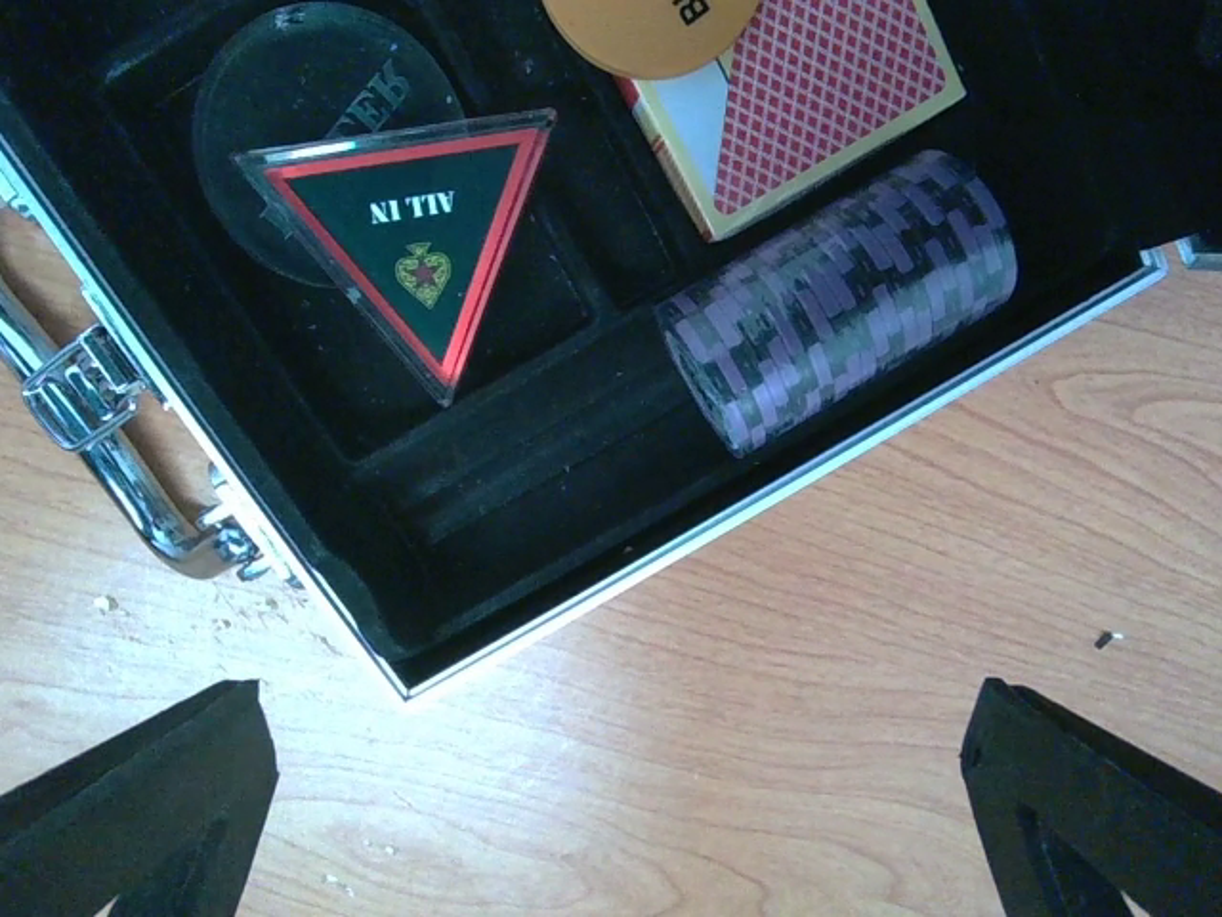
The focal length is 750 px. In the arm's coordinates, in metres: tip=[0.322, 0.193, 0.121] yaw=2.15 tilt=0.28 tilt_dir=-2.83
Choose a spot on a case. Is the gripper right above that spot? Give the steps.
Case: pixel (464, 526)
Where the gripper would land: (595, 535)
Gap right in the picture ≈ -0.033 m
Gap up in the picture ≈ -0.003 m
Picture right, in the arm's axes = (cos(yaw), sin(yaw)) = (cos(2.15), sin(2.15)) = (-0.547, 0.837)
Picture up, in the arm's axes = (-sin(yaw), cos(yaw)) = (-0.837, -0.547)
Move = gap right * picture right + gap up * picture up = -0.033 * (-0.547, 0.837) + (-0.003) * (-0.837, -0.547) = (0.021, -0.026) m
Target = tip + move = (0.322, 0.193) + (0.021, -0.026) = (0.343, 0.167) m
Length of the move = sqrt(0.021^2 + (-0.026)^2) = 0.033 m
Lined up (within 0.02 m)? 0.033 >= 0.02, so no
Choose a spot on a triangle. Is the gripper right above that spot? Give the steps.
Triangle: pixel (409, 214)
Where the gripper would land: (595, 535)
Gap right in the picture ≈ -0.041 m
Gap up in the picture ≈ 0.074 m
Picture right, in the arm's axes = (cos(yaw), sin(yaw)) = (cos(2.15), sin(2.15)) = (-0.547, 0.837)
Picture up, in the arm's axes = (-sin(yaw), cos(yaw)) = (-0.837, -0.547)
Move = gap right * picture right + gap up * picture up = -0.041 * (-0.547, 0.837) + 0.074 * (-0.837, -0.547) = (-0.040, -0.075) m
Target = tip + move = (0.322, 0.193) + (-0.040, -0.075) = (0.282, 0.118) m
Length of the move = sqrt((-0.040)^2 + (-0.075)^2) = 0.085 m
Lined up (within 0.02 m)? 0.085 >= 0.02, so no
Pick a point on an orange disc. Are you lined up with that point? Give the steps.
Orange disc: pixel (642, 39)
Where the gripper would land: (595, 535)
Gap right in the picture ≈ 0.010 m
Gap up in the picture ≈ 0.108 m
Picture right, in the arm's axes = (cos(yaw), sin(yaw)) = (cos(2.15), sin(2.15)) = (-0.547, 0.837)
Picture up, in the arm's axes = (-sin(yaw), cos(yaw)) = (-0.837, -0.547)
Move = gap right * picture right + gap up * picture up = 0.010 * (-0.547, 0.837) + 0.108 * (-0.837, -0.547) = (-0.096, -0.051) m
Target = tip + move = (0.322, 0.193) + (-0.096, -0.051) = (0.226, 0.142) m
Length of the move = sqrt((-0.096)^2 + (-0.051)^2) = 0.109 m
Lined up (within 0.02 m)? 0.109 >= 0.02, so no
